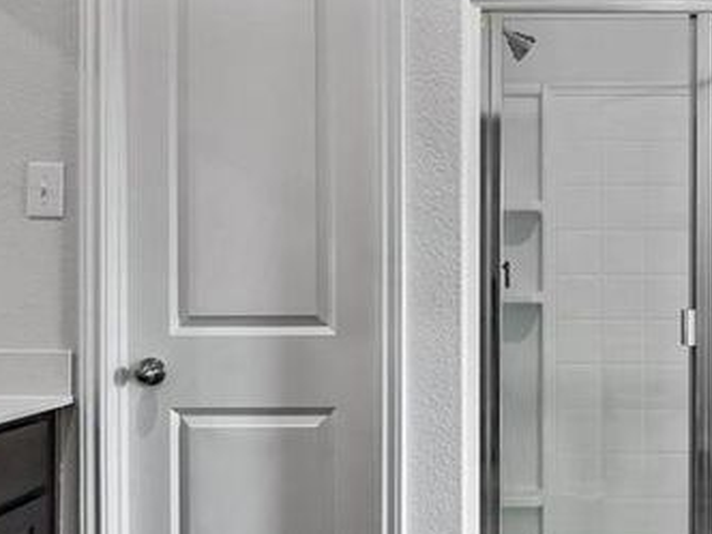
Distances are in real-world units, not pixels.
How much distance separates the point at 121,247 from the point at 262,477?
0.63m

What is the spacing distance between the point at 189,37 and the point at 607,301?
1.29 metres

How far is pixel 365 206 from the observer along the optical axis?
2504 millimetres

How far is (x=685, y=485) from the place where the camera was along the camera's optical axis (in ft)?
9.36

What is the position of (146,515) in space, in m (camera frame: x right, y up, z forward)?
(-0.49, -0.59, 2.54)

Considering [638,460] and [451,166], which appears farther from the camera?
[638,460]

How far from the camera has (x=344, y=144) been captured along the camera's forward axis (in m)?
2.52

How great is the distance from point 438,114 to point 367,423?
0.74 m

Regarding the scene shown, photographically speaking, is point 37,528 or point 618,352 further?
point 618,352

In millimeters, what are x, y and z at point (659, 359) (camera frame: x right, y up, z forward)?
(844, -256, 2876)

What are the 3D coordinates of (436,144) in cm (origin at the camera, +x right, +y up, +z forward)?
(19, 27, 240)

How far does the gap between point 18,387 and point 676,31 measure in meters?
1.91

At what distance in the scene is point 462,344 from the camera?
7.86ft

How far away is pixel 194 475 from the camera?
2548mm

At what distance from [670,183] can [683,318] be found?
37 cm

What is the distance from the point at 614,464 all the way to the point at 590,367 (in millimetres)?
277

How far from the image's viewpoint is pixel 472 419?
2886 millimetres

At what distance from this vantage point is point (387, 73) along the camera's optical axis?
2.41m

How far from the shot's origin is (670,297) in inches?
113

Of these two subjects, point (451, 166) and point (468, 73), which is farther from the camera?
point (468, 73)

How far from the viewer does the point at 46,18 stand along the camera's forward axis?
8.17 ft
